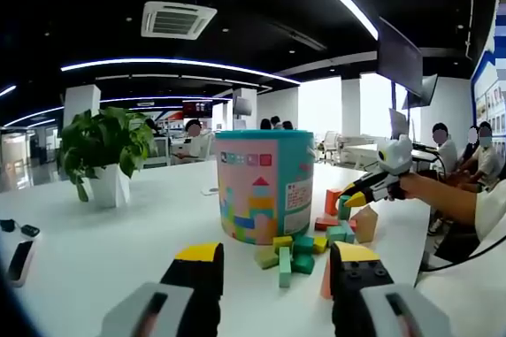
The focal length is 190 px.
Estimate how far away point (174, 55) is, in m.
3.40
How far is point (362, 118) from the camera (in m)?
4.55
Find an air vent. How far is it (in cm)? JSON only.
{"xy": [166, 19], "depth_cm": 159.4}
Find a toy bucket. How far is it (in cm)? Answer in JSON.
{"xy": [264, 165], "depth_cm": 29.1}
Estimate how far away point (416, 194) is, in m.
0.33
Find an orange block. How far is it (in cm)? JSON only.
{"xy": [333, 194], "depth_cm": 42.8}
